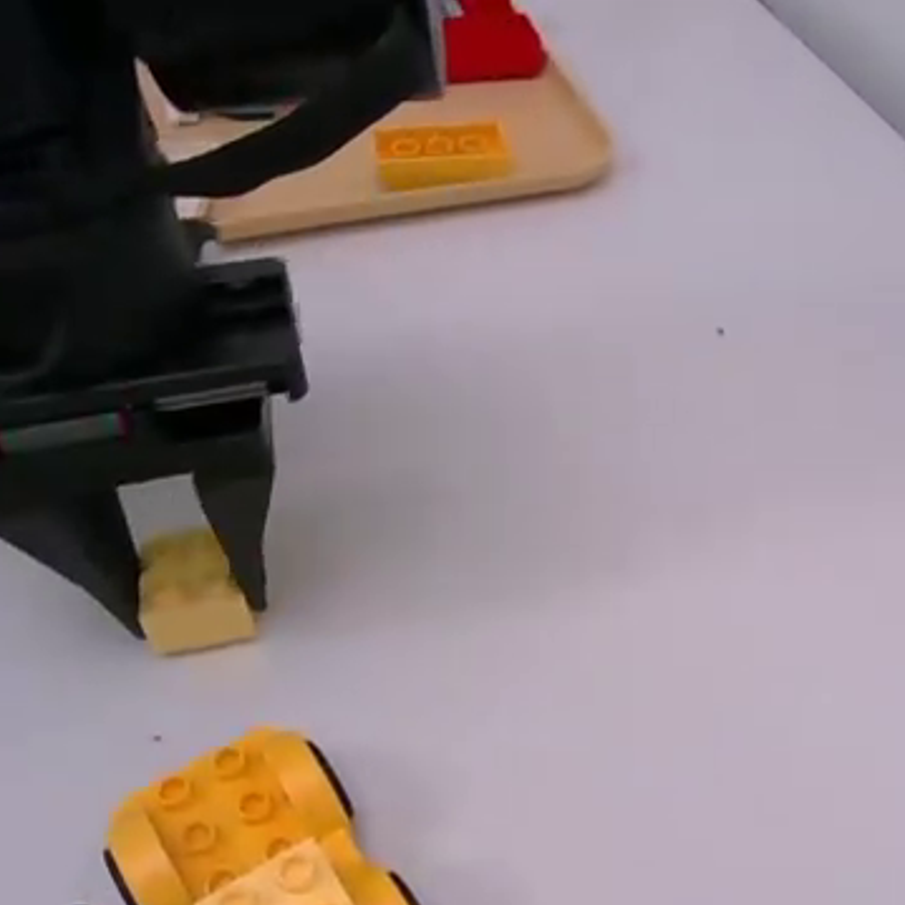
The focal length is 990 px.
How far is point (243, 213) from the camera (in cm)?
46.5
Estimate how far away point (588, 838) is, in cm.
29.3
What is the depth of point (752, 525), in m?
0.37
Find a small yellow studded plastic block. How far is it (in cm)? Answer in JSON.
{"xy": [422, 157], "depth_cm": 46.7}
